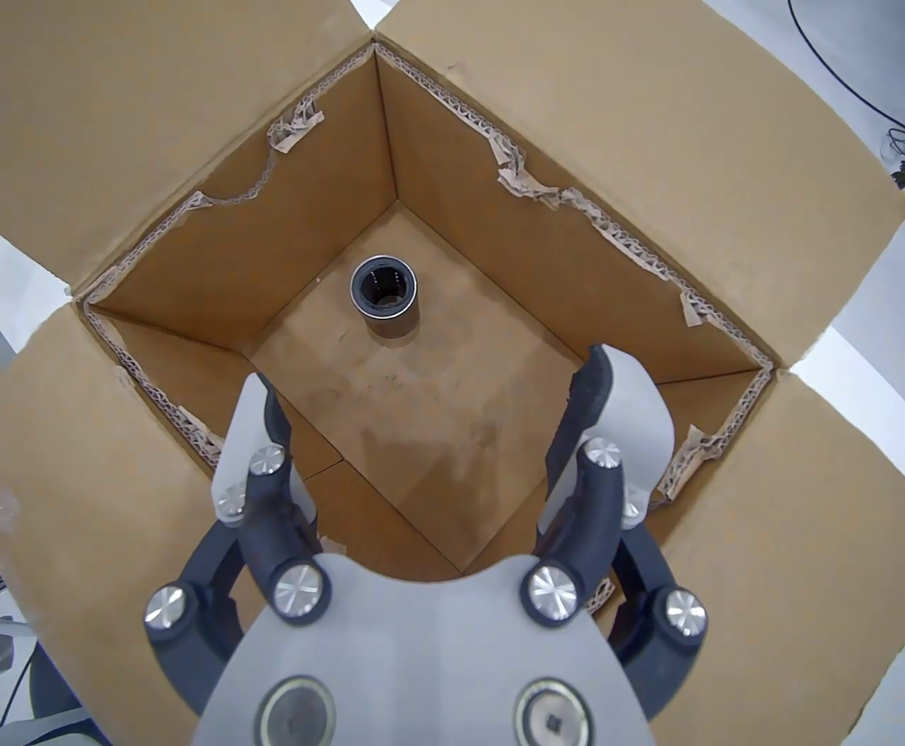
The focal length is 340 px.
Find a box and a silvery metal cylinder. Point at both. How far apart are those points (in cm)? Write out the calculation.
Box: pixel (580, 174), depth ≈ 17.2 cm
Silvery metal cylinder: pixel (384, 286), depth ≈ 28.0 cm
Gap across the image ≈ 12.6 cm
Depth gap = 28.0 - 17.2 = 10.8 cm
Distance = √(gap across the image² + depth gap²) = √(12.6² + 10.8²) = 16.6 cm
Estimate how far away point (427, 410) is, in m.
0.307
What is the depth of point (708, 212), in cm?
16.3
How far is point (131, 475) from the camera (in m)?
0.149
